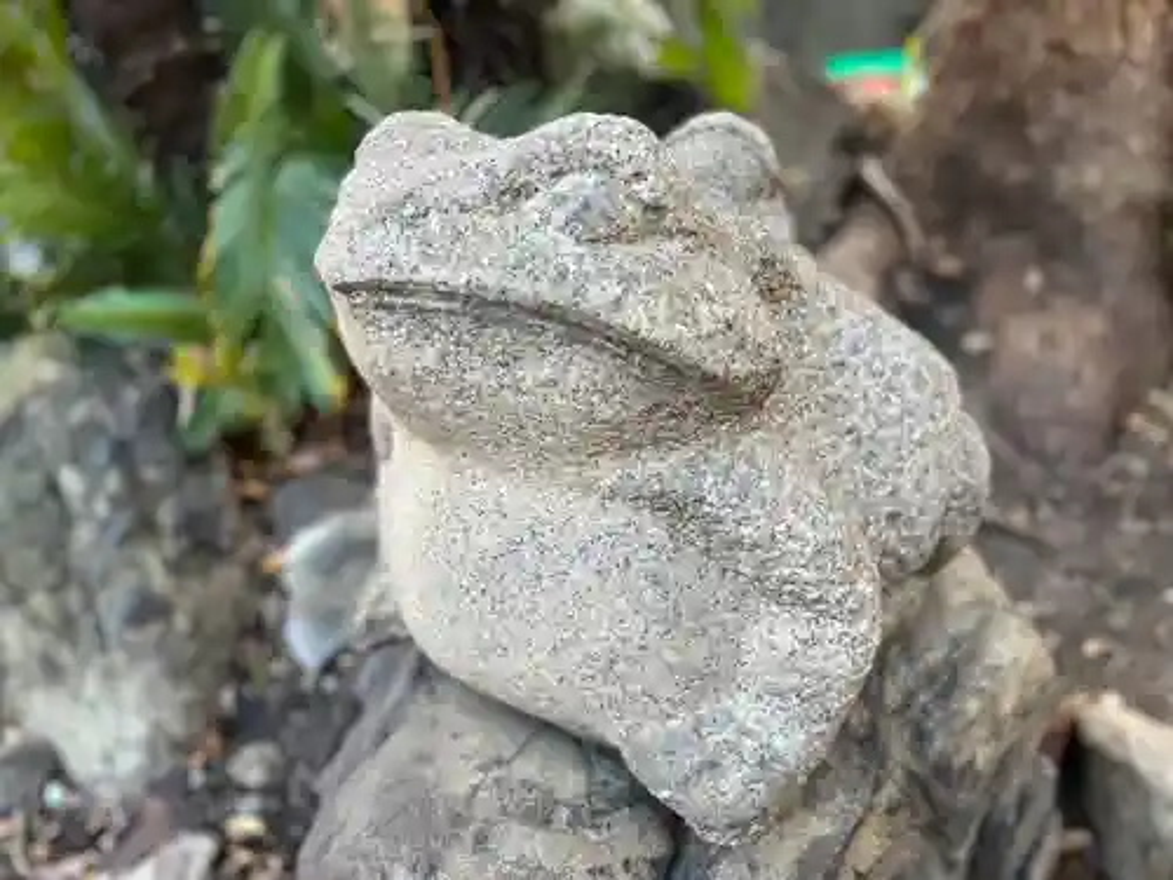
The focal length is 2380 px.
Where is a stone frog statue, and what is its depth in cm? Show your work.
Pixel: (641, 444)
Edges: (430, 113), (831, 740)
Size in the image = √((831 - 430)² + (740 - 113)²) = 744 px
Physical size ≈ 23.8 cm
Distance = focal length × physical size / size in the image = 2380 × 23.8 / 744 = 76.1 cm
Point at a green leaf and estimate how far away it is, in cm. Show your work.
Pixel: (137, 315)
Edges: (52, 310), (207, 320)
Size in the image = √((207 - 52)² + (320 - 310)²) = 155 px
Physical size ≈ 7.4 cm
Distance = focal length × physical size / size in the image = 2380 × 7.4 / 155 = 113.6 cm
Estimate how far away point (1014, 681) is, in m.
0.877
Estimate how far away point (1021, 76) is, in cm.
125.6
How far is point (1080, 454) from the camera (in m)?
1.216
